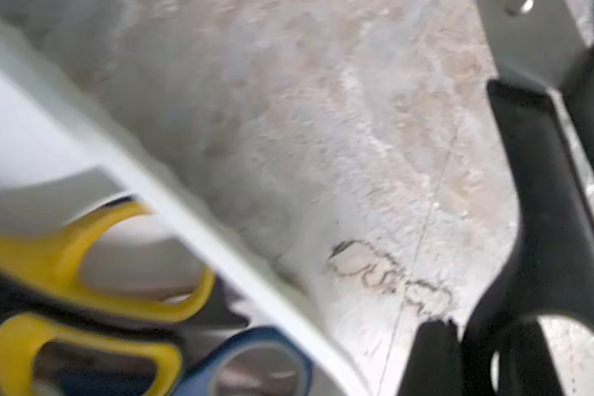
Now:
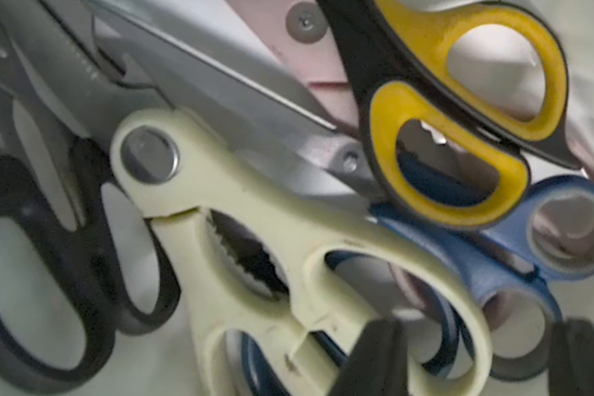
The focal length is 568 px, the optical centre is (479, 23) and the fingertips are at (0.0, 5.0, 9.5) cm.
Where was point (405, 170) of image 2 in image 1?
[59, 385]
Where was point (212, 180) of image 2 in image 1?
out of view
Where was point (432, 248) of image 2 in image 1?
out of view
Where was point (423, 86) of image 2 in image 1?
[47, 310]
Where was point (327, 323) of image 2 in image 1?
out of view
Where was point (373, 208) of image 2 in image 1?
out of view
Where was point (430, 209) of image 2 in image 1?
out of view
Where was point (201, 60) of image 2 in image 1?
out of view
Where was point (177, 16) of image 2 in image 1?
out of view
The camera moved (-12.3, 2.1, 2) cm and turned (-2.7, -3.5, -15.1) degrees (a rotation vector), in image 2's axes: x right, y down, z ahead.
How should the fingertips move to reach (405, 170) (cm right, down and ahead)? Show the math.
Match in image 1: (59, 385)
Lens distortion: small
Corrected for the turn = (59, 385) rotated by (2.7, 3.5, 15.1) degrees = (49, 226)
Shift in x = 49 − 405 = -356 px
Pixels from centre = 49 − 479 = -430 px
Depth = (focal length × move right − pixels from centre × move ahead) / shift = (568 × (-12.3) − (-430) × 2) / (-356) = (-6986.4 − (-860)) / (-356) = -6126.4 / (-356) = 17.2 cm
Right of the camera ≈ -2.2 cm
Down from the camera ≈ 4.2 cm
Offset = (right, down, depth) − fingertips = (-2.2, 4.2, 17.2) − (0.0, 5.0, 9.5) = (-2.2, -0.8, 7.7) cm
Between the fingers? no
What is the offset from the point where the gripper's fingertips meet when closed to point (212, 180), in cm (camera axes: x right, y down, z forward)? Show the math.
Match in image 1: out of view, so can't triangulate
Depth ≈ 15.4 cm
Right of the camera ≈ -7.2 cm
Down from the camera ≈ 4.0 cm
Offset = (right, down, depth) − fingertips = (-7.2, 4.0, 15.4) − (0.0, 5.0, 9.5) = (-7.2, -1.0, 5.9) cm
Between the fingers? no
